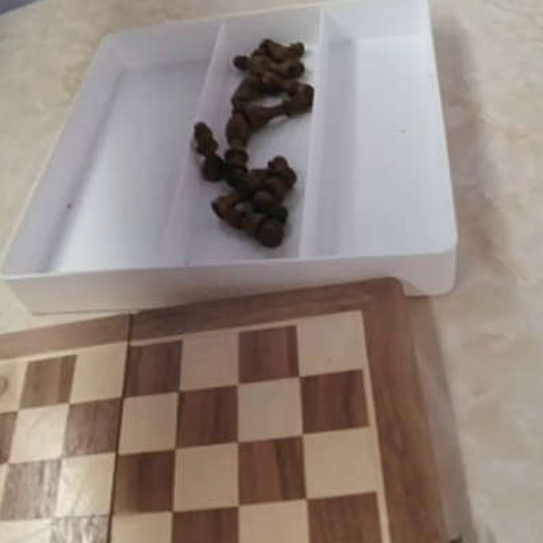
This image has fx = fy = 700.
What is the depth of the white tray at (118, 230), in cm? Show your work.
Real size ~ 26.6 cm
Edge pixels: (46, 162), (444, 143)
Size in pixels = sqrt((444 - 46)**2 + (162 - 143)**2) = 398 px
Distance from the camera = focal length * real size / size in pixels = 700 * 26.6 / 398 = 46.8 cm
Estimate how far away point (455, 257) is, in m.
0.349
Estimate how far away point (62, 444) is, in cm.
33.2
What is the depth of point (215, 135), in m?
0.489
